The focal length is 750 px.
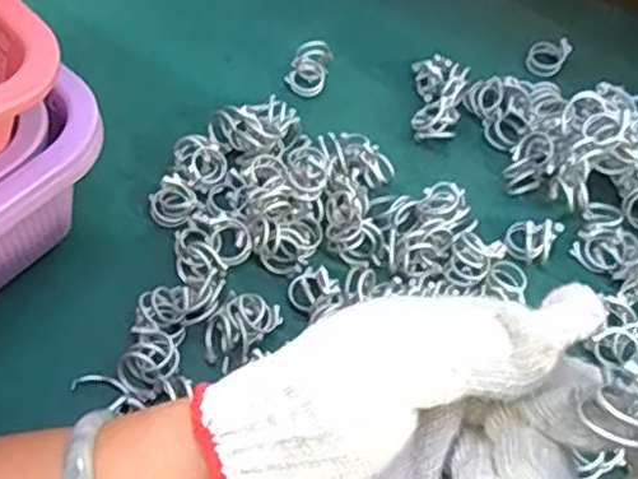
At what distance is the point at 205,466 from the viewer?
247mm

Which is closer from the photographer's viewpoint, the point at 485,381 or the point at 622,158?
the point at 485,381

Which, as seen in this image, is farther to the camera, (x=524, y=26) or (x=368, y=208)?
(x=524, y=26)

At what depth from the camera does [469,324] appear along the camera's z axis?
9.68 inches

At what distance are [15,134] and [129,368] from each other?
0.120 m

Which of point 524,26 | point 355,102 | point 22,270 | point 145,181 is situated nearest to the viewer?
point 22,270

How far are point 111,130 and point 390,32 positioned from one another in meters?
0.207

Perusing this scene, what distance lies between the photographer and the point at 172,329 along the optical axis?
14.51 inches

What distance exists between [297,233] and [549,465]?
0.667 feet

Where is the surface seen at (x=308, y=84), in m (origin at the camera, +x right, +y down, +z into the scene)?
(-0.007, -0.099, 0.483)

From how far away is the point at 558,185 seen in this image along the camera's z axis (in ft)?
1.390

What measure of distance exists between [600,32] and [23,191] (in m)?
0.401

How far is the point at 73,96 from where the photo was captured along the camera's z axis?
1.096ft

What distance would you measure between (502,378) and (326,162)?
20.9 centimetres

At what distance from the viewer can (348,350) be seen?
25.0 cm

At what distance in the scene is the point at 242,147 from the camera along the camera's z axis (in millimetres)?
447

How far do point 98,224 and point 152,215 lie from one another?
0.030 metres

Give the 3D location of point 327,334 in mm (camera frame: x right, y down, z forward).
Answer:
(3, 32, 257)

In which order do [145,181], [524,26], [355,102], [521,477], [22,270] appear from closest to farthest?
1. [521,477]
2. [22,270]
3. [145,181]
4. [355,102]
5. [524,26]

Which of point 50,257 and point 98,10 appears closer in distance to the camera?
point 50,257

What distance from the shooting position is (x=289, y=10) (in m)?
0.529

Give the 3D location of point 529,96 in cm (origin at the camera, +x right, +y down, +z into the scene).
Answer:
(12.7, -8.7, 45.9)

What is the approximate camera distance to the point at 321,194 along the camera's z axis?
40.7 cm
